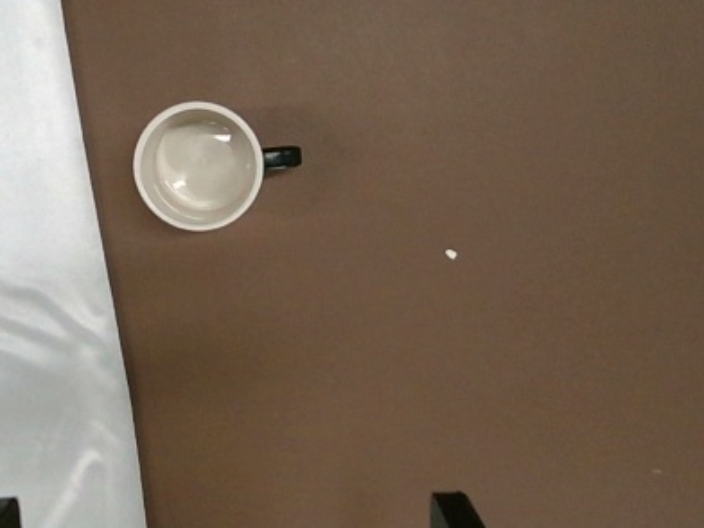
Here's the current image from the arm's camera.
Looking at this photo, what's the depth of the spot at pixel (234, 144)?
58.0 centimeters
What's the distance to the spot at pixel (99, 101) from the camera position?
56.0 centimeters
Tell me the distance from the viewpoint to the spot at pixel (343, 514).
65.4 centimeters
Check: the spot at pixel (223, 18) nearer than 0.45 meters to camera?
No
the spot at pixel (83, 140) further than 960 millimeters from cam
No
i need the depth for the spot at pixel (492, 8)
59.2 centimeters
